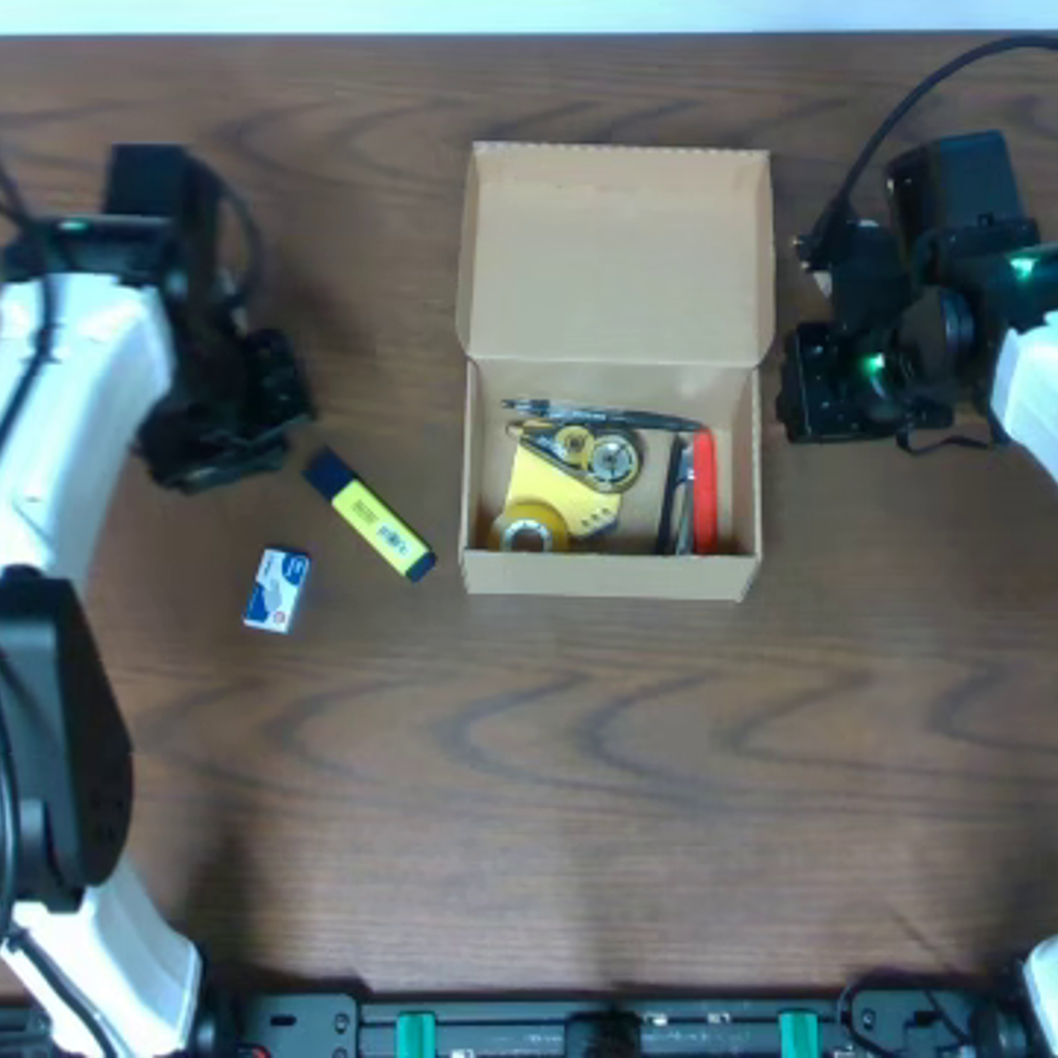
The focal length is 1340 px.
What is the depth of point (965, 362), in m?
0.616
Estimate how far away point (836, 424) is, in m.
0.751
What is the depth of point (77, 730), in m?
0.472
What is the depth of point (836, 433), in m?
0.753
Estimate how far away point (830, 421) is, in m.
0.749
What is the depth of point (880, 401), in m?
0.732
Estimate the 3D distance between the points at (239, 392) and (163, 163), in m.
0.128
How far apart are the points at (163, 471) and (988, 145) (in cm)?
47.9
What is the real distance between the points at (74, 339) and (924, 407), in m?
0.429
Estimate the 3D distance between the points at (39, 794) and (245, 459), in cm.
34.1
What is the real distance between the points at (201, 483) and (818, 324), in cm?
36.8
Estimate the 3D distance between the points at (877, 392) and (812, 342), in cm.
4.8
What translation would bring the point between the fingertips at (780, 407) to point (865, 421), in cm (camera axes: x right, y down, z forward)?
3.3, 1.7, -9.6
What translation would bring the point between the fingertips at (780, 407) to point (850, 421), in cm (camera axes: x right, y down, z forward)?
2.4, 1.7, -10.0
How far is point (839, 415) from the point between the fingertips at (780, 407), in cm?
10.5
